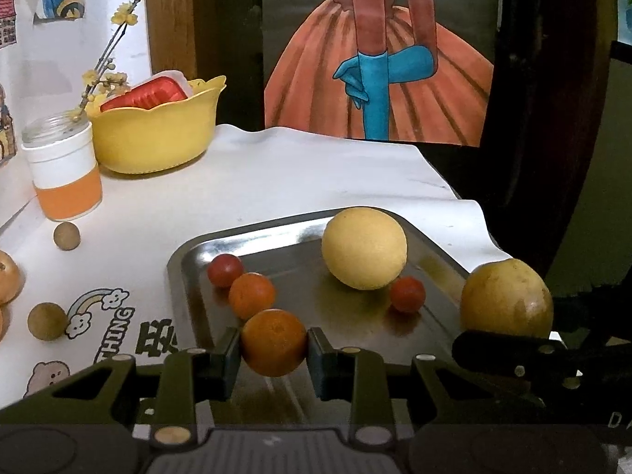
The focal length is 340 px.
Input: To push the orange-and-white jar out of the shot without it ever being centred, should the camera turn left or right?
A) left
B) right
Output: B
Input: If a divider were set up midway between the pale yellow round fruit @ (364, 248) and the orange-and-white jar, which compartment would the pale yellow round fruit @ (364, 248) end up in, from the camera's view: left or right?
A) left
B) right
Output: B
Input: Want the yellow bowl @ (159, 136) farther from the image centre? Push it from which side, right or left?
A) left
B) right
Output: B
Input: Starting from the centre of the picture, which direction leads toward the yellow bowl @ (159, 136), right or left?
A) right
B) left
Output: B
